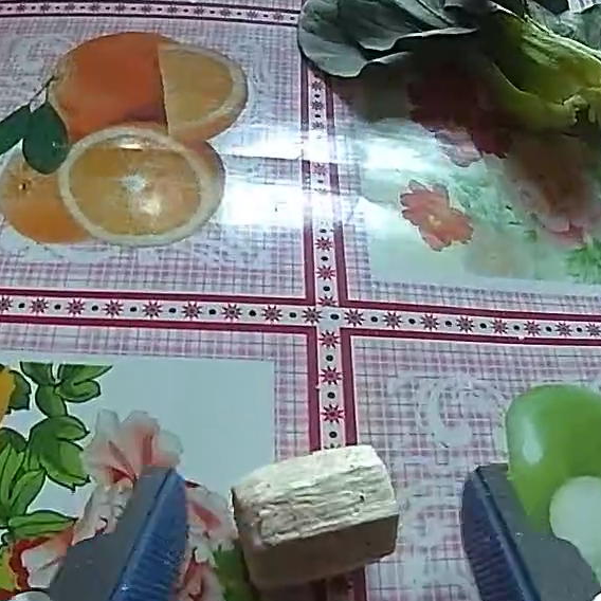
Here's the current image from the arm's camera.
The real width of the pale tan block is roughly 2.8 cm.
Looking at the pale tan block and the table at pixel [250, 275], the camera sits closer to the pale tan block.
